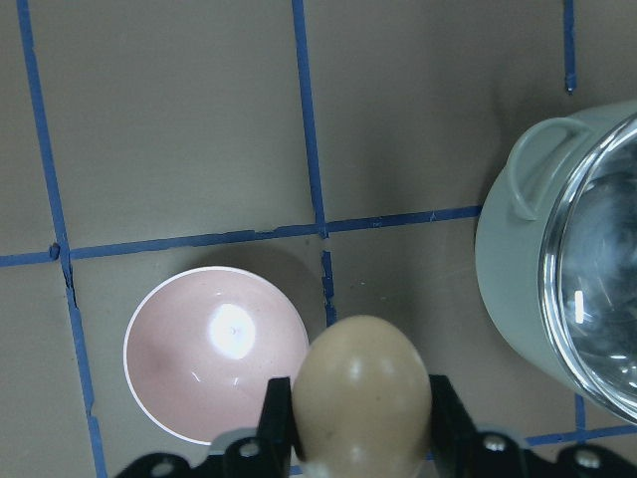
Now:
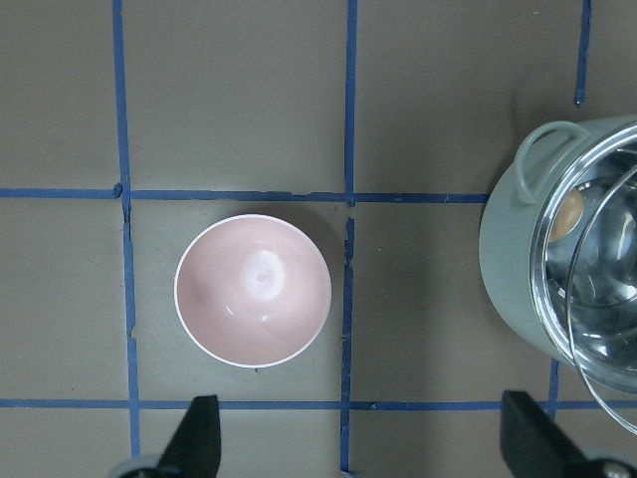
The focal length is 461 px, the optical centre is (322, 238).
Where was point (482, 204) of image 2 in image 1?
[474, 218]
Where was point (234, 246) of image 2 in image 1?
[194, 300]
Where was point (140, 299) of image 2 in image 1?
[96, 371]
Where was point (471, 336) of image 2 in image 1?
[480, 368]
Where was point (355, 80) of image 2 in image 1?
[311, 93]
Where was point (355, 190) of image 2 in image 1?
[327, 219]
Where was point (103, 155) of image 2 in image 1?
[32, 214]
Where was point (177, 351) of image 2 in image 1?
[146, 425]
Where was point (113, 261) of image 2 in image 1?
[60, 332]
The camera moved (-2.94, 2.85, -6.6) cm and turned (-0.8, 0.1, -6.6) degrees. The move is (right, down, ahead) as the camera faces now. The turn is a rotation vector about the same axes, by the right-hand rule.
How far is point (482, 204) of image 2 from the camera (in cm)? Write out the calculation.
Same point in image 1: (474, 218)
Lens distortion: small
Corrected for the turn = (474, 218) rotated by (0.8, -0.1, 6.6) degrees = (475, 229)
Disparity in y = 229 − 204 = 25 px
Pixels from centre = 229 − 238 = -9 px
Depth = (focal length × move down − pixels from centre × move ahead) ÷ disparity = (461 × 2.85 − (-9) × (-6.6)) ÷ 25 = (1313.85 − 59.4) ÷ 25 = 1254.45 ÷ 25 = 50.2 cm
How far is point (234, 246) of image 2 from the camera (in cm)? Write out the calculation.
Same point in image 1: (194, 300)
Lens distortion: small
Corrected for the turn = (194, 300) rotated by (0.8, -0.1, 6.6) degrees = (187, 278)
Disparity in x = 187 − 234 = -47 px
Pixels from centre = 187 − 322 = -135 px
Depth = (focal length × move right − pixels from centre × move ahead) ÷ disparity = (461 × (-2.94) − (-135) × (-6.6)) ÷ (-47) = (-1355.34 − 891) ÷ (-47) = -2246.34 ÷ (-47) = 47.8 cm
